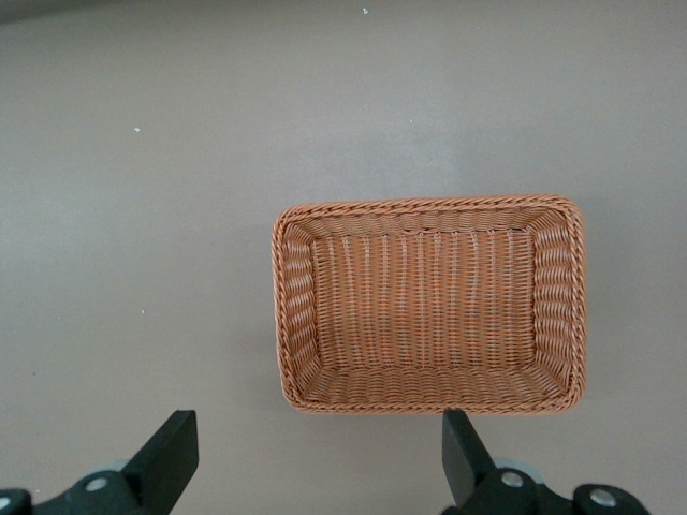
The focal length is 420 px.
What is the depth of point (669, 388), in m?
0.497
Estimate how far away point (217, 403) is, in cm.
55.9
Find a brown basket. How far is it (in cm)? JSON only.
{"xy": [421, 305], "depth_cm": 51.7}
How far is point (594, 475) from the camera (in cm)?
51.3
